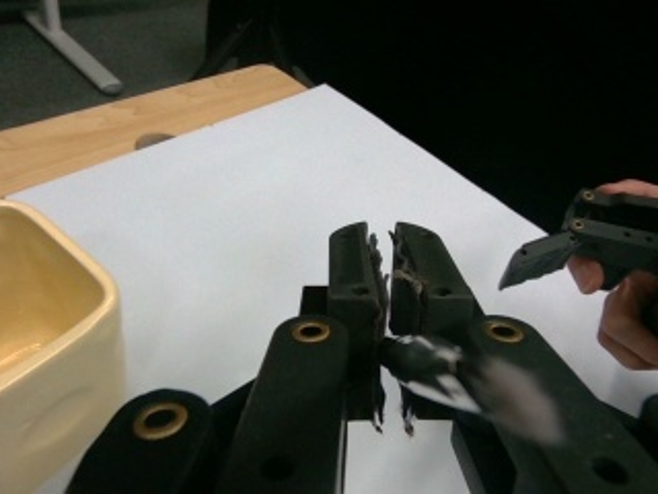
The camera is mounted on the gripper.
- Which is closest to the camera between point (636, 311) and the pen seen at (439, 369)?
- the pen seen at (439, 369)
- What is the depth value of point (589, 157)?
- 33.2 in
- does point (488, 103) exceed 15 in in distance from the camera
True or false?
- true
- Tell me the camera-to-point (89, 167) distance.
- 14.6 in
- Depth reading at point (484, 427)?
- 2.4 in
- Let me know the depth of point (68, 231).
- 12.7 in
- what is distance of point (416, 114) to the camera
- 43.6 in
